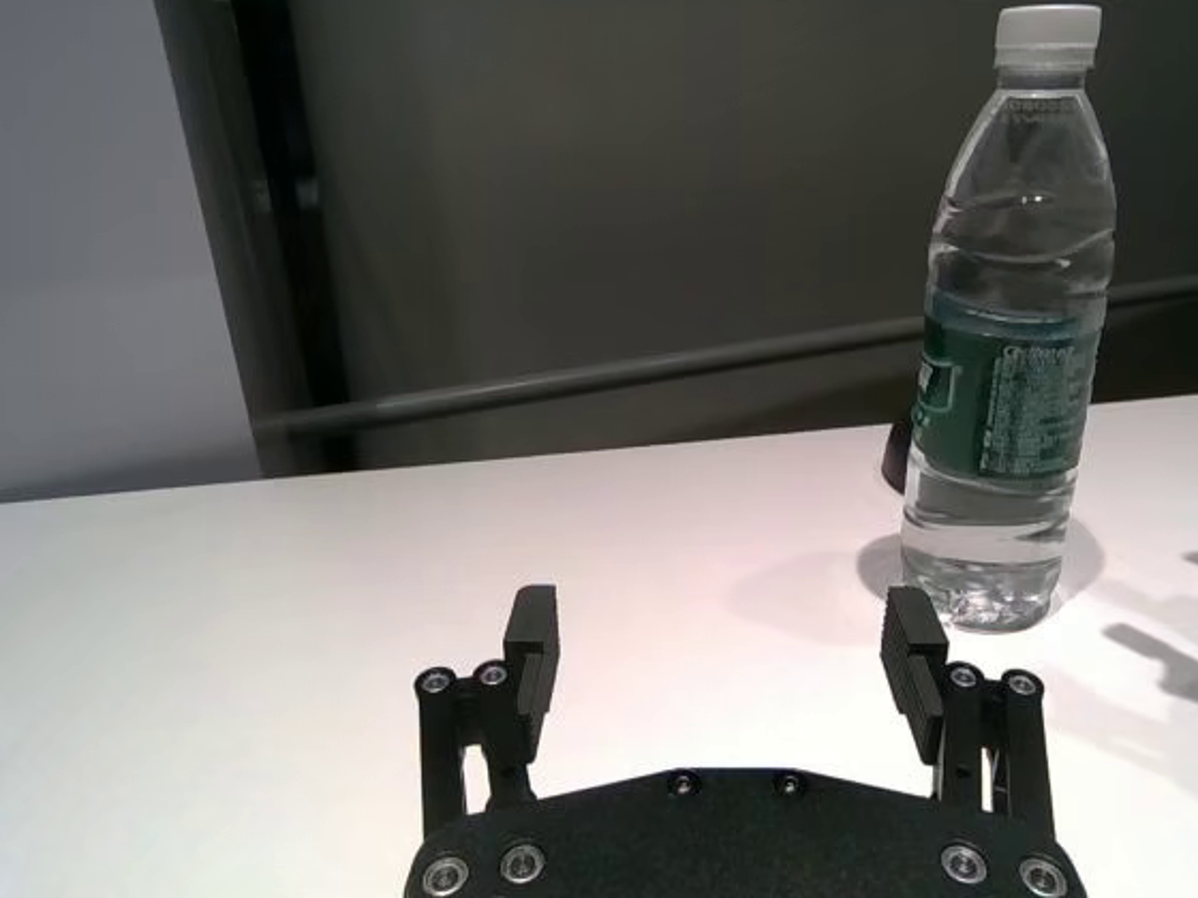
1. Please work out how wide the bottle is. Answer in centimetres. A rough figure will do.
6
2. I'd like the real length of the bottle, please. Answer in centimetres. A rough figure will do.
22
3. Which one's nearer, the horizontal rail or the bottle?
bottle
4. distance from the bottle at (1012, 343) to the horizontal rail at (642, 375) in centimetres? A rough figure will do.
48
